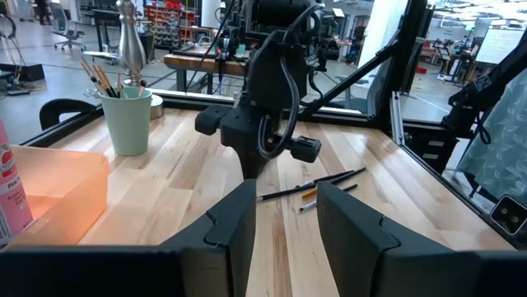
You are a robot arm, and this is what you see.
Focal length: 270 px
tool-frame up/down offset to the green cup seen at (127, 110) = 3 centimeters down
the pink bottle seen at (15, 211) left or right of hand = left
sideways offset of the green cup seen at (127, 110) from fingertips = 24 centimeters left
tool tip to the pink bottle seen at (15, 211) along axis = 13 centimeters
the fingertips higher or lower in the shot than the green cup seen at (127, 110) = lower
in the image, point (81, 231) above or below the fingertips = below
